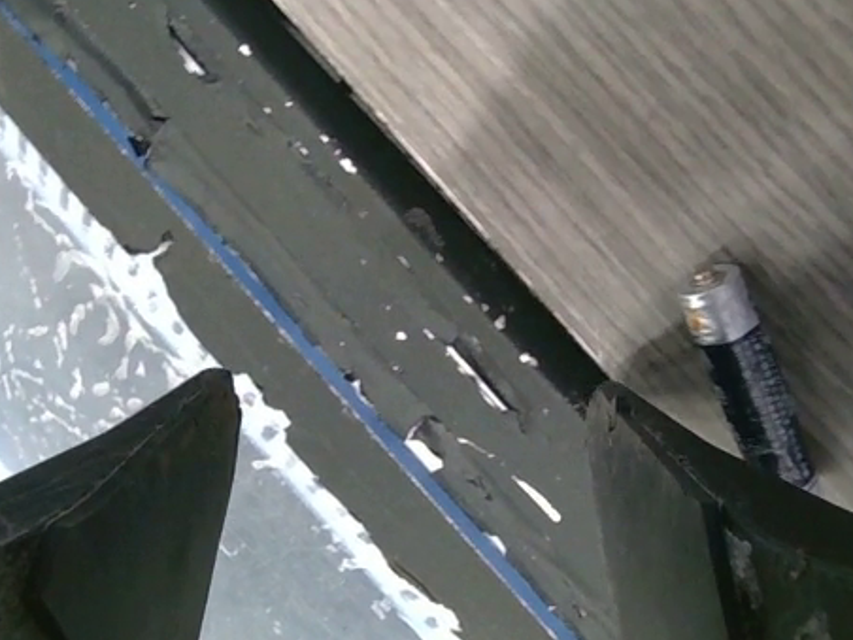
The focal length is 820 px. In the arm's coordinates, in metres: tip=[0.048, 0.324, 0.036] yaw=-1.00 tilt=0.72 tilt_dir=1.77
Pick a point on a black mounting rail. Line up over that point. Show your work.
Black mounting rail: pixel (376, 316)
Going straight down, the gripper lands at: (493, 321)
Offset right in the image ≈ -0.032 m
Offset up in the image ≈ -0.014 m
Image right, in the arm's axes = (cos(yaw), sin(yaw)) = (cos(-1.00), sin(-1.00)) = (0.540, -0.841)
Image up, in the arm's axes = (-sin(yaw), cos(yaw)) = (0.841, 0.540)
Move = offset right × image right + offset up × image up = -0.032 × (0.540, -0.841) + (-0.014) × (0.841, 0.540) = (-0.029, 0.019) m
New position = tip + move = (0.048, 0.324) + (-0.029, 0.019) = (0.019, 0.343) m
Length of the move = √((-0.029)² + 0.019²) = 0.035 m
Lined up already (within 0.02 m)? 0.035 ≥ 0.02, so no
